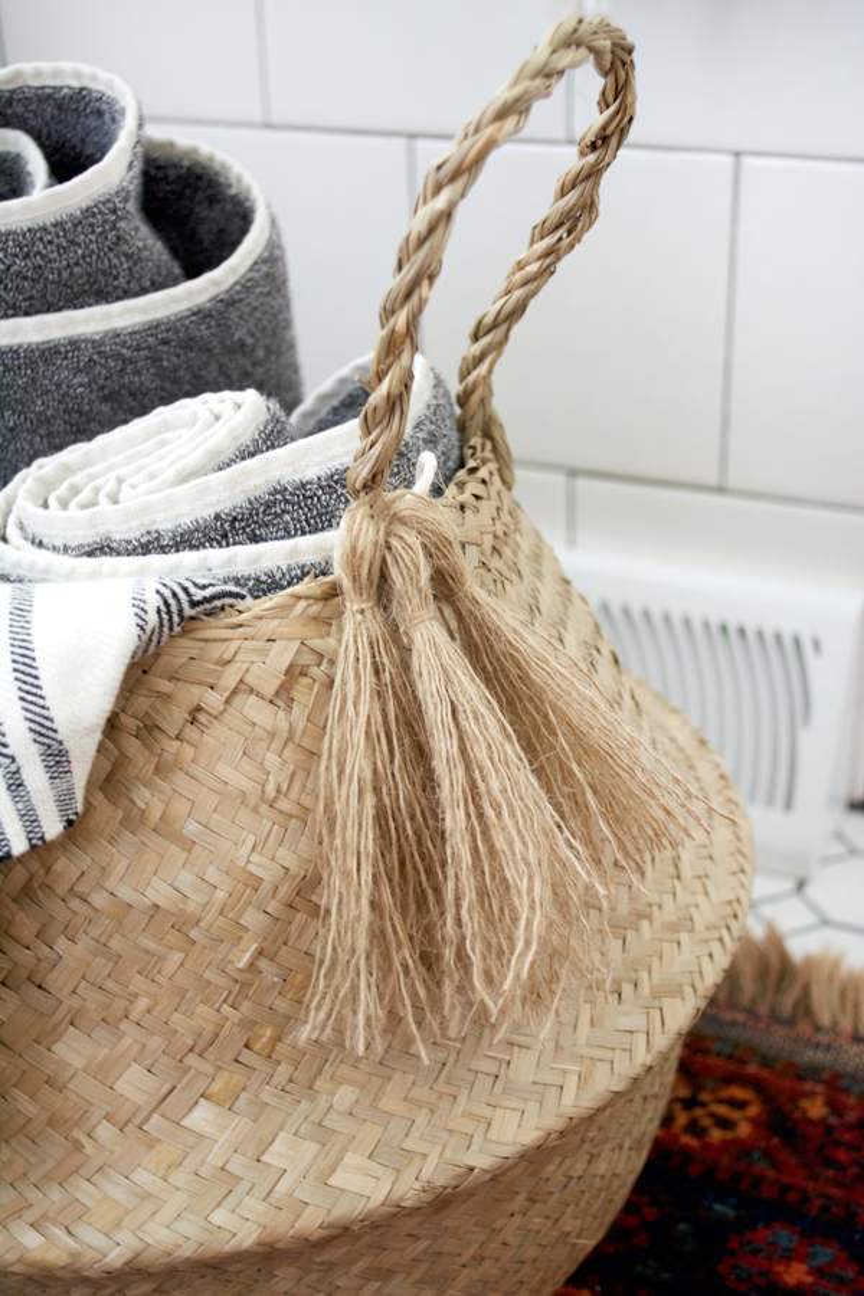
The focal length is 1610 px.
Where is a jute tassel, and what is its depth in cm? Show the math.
Location: (465, 798)
Edge pixels: (435, 504), (483, 1018)
Span in pixels = sqrt((483 - 435)**2 + (1018 - 504)**2) = 516 px
Physical span ~ 14.5 cm
Distance from the camera = focal length * physical span / span in pixels = 1610 * 14.5 / 516 = 45.2 cm
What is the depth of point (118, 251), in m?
0.546
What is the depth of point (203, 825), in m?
0.464
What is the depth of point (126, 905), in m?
0.464
